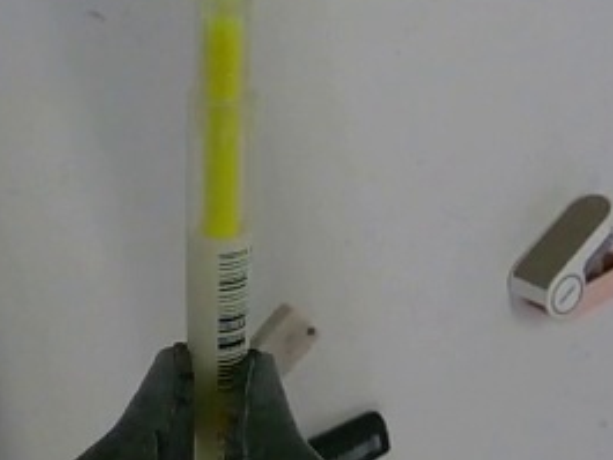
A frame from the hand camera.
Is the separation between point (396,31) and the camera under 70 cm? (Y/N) Y
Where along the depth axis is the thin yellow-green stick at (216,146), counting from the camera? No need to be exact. 13 cm
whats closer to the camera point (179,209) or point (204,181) point (204,181)
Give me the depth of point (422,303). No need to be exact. 44 cm
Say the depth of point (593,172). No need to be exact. 47 cm
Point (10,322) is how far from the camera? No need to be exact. 35 cm
